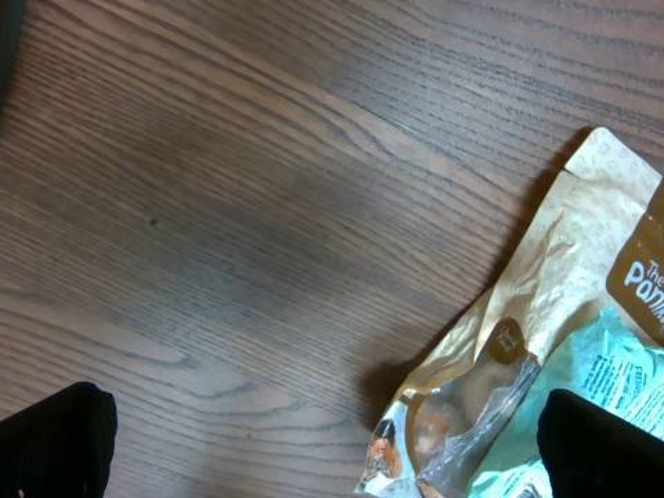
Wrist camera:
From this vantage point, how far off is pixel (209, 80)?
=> 0.213 m
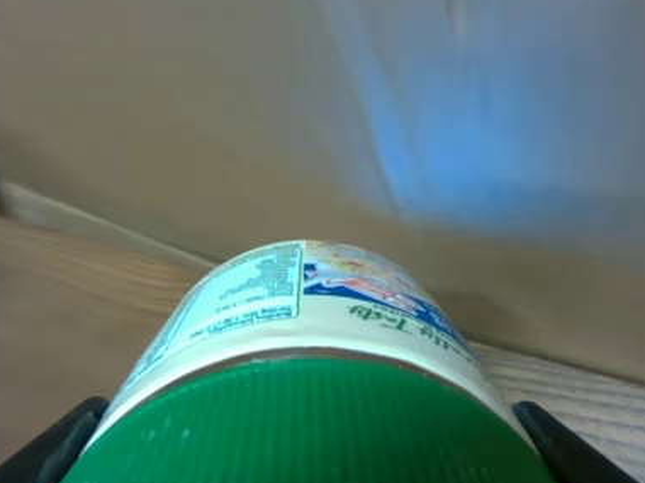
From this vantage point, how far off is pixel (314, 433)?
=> 0.061 m
